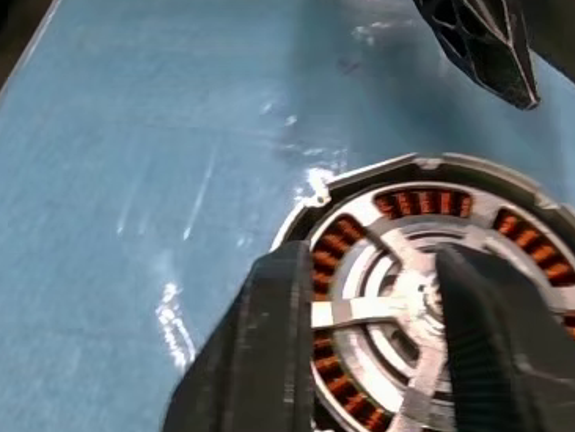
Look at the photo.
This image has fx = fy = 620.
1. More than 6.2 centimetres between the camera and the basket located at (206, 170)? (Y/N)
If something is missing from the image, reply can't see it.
can't see it
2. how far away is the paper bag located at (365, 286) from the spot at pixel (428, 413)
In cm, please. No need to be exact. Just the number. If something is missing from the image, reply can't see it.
can't see it
